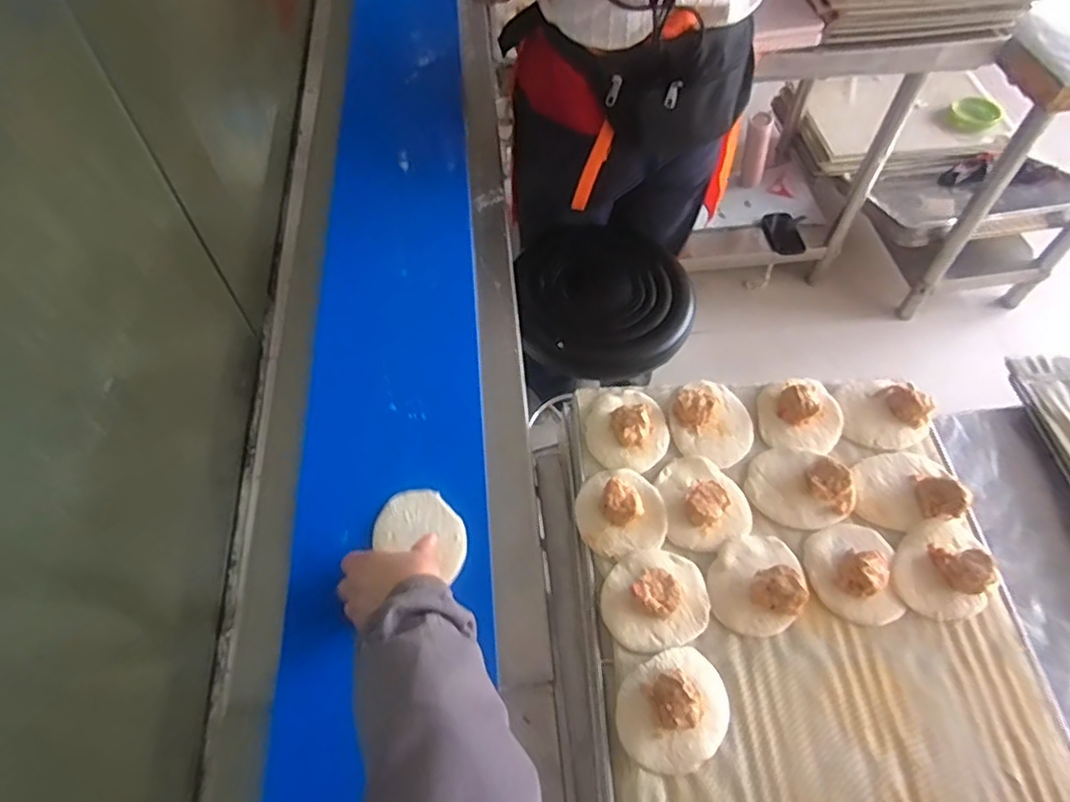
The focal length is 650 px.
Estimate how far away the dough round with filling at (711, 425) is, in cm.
71.7
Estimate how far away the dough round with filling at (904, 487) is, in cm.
66.9
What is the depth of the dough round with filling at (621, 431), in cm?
71.6
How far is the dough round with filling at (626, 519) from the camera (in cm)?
66.0
